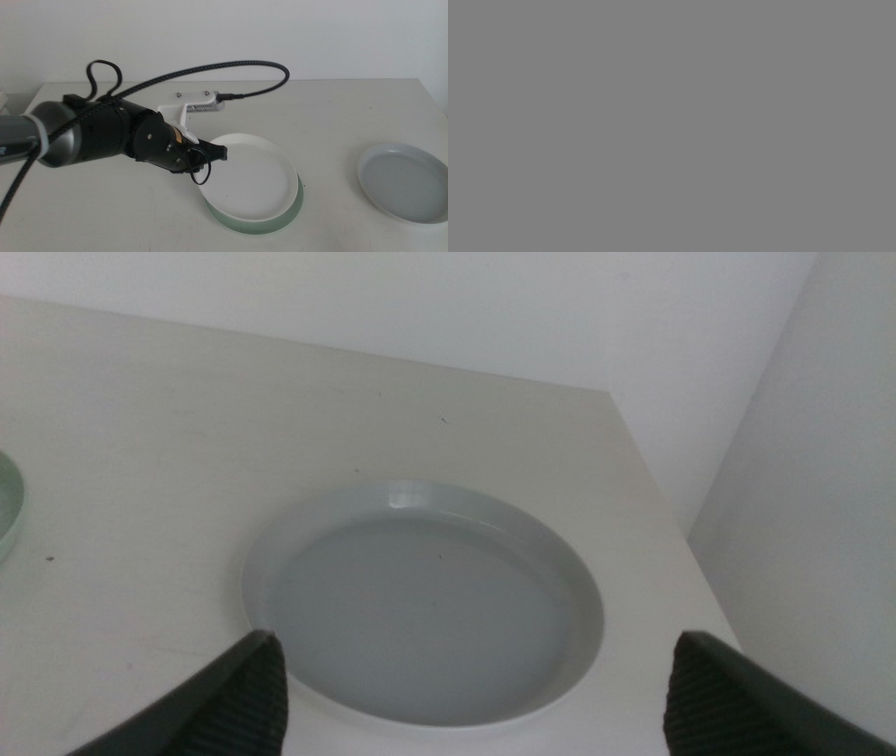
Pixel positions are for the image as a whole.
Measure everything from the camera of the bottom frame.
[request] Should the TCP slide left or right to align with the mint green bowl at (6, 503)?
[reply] Left
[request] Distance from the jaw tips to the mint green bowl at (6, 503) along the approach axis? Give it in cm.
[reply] 22.8 cm
